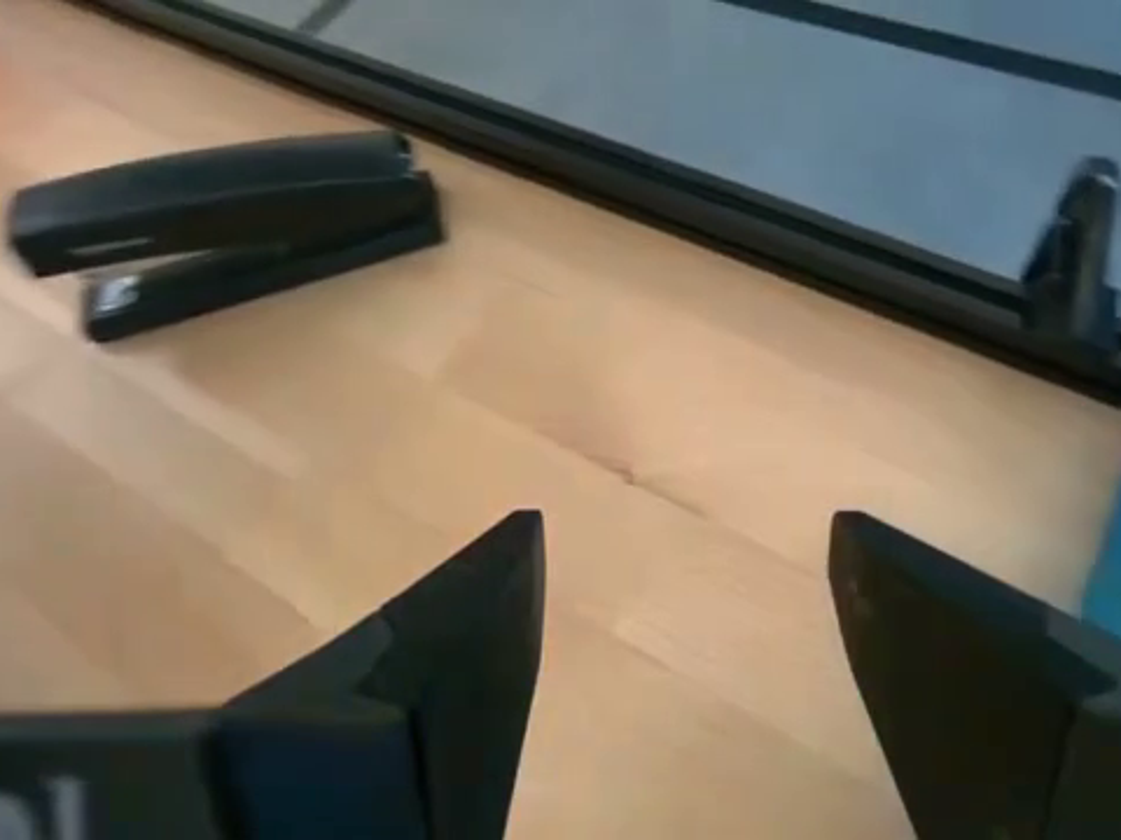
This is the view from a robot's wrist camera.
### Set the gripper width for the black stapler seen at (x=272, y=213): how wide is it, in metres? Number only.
0.059

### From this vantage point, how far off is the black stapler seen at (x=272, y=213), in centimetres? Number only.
28.9

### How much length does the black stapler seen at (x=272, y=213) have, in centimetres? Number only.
15.1

